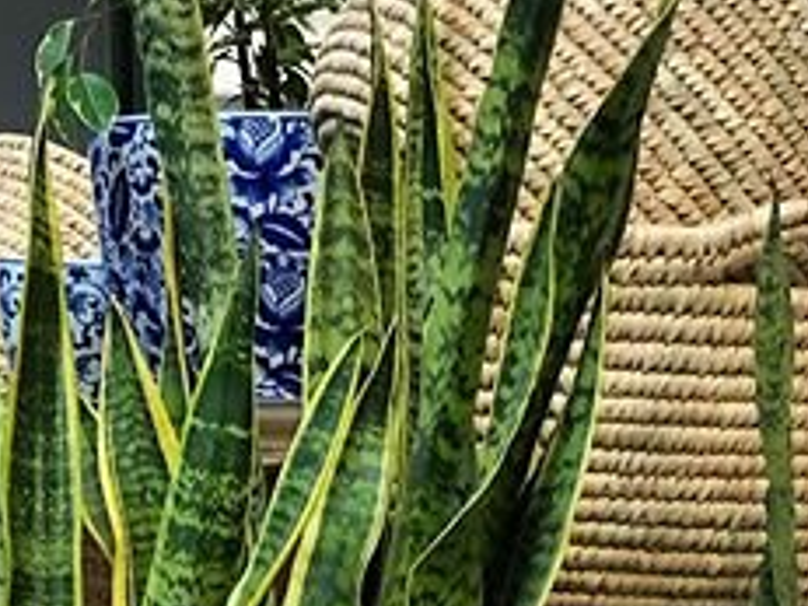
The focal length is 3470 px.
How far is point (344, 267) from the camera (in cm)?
185.1
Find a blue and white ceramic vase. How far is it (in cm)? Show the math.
Pixel: (257, 208)
Edges: (131, 117), (299, 397)
Apparent span = √((299 - 131)² + (397 - 117)²) = 327 px
True span ≈ 20.5 cm
Depth = focal length × true span / apparent span = 3470 × 20.5 / 327 = 217.5 cm
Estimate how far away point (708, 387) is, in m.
2.027
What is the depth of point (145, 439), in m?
1.865
